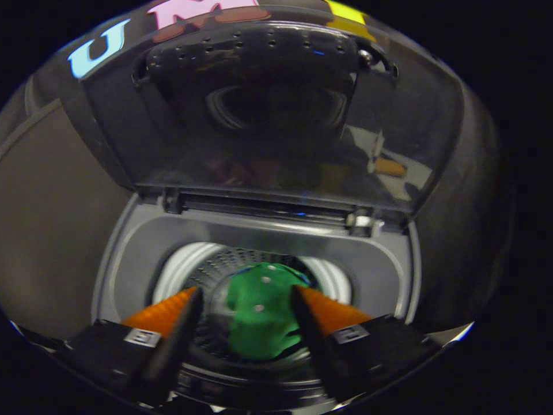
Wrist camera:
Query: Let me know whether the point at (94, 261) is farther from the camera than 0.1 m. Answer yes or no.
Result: yes
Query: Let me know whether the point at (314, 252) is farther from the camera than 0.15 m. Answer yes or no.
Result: yes
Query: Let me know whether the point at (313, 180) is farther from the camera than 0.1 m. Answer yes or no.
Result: yes
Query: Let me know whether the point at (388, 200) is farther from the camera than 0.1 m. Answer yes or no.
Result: yes
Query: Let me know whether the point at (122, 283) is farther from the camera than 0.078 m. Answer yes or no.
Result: yes
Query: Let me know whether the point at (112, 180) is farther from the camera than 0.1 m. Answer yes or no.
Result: yes
